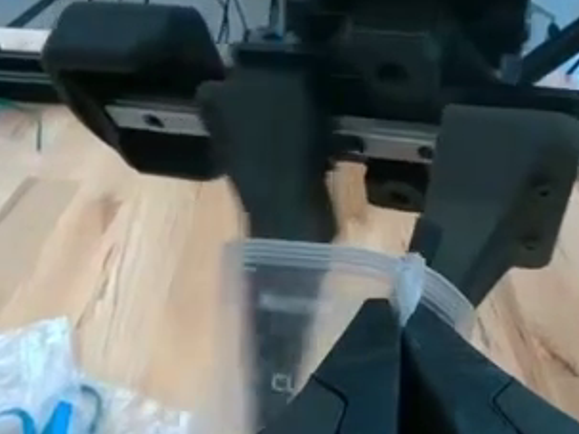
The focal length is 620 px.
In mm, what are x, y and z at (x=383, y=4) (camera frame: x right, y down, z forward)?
(23, -51, 149)

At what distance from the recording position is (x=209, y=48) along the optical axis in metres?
0.171

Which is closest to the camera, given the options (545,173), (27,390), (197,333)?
(545,173)

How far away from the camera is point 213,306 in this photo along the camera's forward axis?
1.232ft

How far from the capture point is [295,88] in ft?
0.488

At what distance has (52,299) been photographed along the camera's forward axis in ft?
1.232

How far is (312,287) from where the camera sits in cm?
13.1

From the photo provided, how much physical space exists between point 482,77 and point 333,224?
0.174ft

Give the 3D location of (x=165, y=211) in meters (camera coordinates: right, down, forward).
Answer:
(-0.088, -0.004, 0.454)

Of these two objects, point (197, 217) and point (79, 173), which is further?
point (79, 173)

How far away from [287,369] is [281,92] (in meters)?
0.065

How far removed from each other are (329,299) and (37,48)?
0.623 m

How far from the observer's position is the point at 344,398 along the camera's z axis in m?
0.068

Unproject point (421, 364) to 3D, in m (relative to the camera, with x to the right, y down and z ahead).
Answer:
(0.017, 0.019, 0.079)

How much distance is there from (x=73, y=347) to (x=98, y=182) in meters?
0.169

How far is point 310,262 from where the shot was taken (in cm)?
13.3

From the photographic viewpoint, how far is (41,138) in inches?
20.91

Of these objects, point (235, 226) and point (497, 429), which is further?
point (235, 226)

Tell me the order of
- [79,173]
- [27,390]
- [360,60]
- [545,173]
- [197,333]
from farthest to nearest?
1. [79,173]
2. [197,333]
3. [27,390]
4. [360,60]
5. [545,173]

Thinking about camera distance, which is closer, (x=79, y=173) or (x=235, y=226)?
(x=235, y=226)

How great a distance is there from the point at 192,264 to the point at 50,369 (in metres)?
0.112

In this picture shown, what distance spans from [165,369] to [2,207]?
0.197 m

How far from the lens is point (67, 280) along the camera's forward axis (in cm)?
39.0
